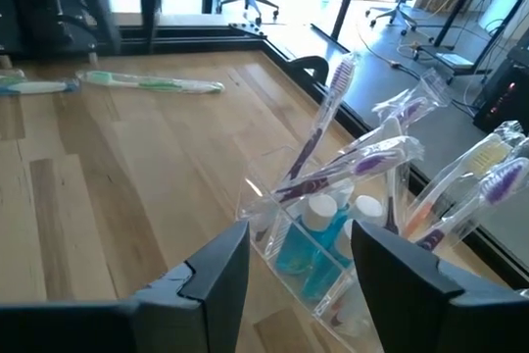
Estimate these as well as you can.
<question>In image terms, is the station near x=320, y=246 left of the end effector? Reply YES or NO.</question>
<answer>NO</answer>
<question>how much further forward from the gripper tips to the station near x=320, y=246
Report lengths in millimetres. A rough figure will do.</question>
<answer>Roughly 110 mm</answer>
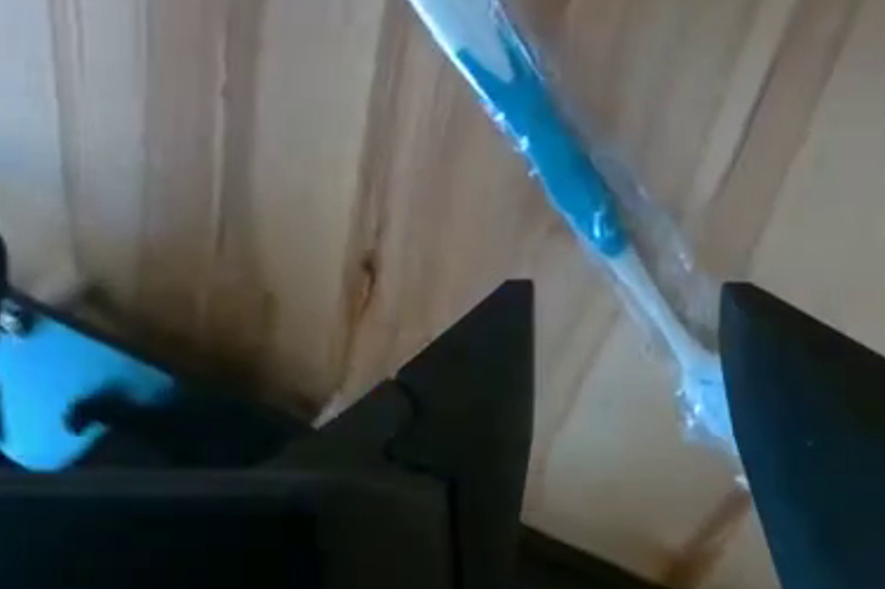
<question>In image terms, is the wrapped blue toothbrush near x=496, y=90 left of the end effector? Reply YES or NO.</question>
<answer>YES</answer>
<question>how much further forward from the gripper tips to the wrapped blue toothbrush near x=496, y=90
Report lengths in millimetres. A rough figure will do.</question>
<answer>Roughly 75 mm</answer>
